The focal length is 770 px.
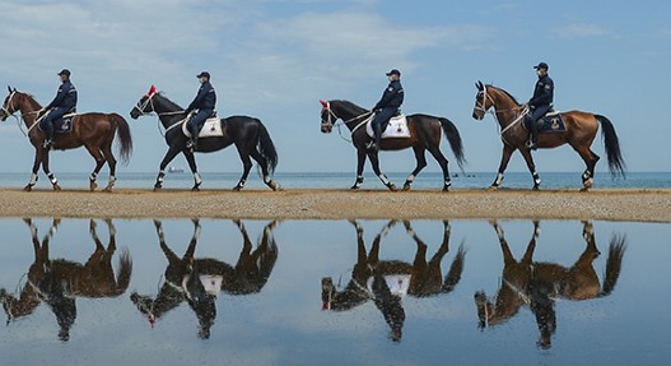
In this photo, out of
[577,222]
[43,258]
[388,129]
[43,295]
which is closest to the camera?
[43,295]

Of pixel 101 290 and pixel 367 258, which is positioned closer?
pixel 101 290

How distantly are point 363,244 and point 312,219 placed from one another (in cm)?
527

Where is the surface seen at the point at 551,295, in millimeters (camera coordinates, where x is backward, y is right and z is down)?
(-8483, 2365, 1225)

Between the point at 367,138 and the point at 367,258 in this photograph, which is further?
the point at 367,138

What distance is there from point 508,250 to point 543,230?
3.90 metres

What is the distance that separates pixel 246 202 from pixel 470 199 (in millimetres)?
5883

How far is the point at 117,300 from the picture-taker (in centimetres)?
804

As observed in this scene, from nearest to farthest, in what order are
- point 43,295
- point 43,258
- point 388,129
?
point 43,295 → point 43,258 → point 388,129

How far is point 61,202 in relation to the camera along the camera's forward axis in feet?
65.9

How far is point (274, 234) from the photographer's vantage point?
15037mm

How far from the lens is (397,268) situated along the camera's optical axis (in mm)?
10346

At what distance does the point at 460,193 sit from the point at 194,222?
26.7ft

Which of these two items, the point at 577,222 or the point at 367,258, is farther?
the point at 577,222

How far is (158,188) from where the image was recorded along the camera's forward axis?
945 inches

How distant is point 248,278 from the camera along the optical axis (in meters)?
9.63

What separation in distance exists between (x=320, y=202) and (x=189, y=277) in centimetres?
1066

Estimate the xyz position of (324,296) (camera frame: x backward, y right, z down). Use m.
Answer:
(-8.39, -0.13, 1.24)

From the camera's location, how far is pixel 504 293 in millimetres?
8489

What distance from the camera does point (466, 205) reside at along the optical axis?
64.5ft

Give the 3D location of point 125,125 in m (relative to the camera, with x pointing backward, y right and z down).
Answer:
(-22.82, -6.29, -1.72)

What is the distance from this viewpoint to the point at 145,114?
74.2ft

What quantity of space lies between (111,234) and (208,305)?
7.61 meters
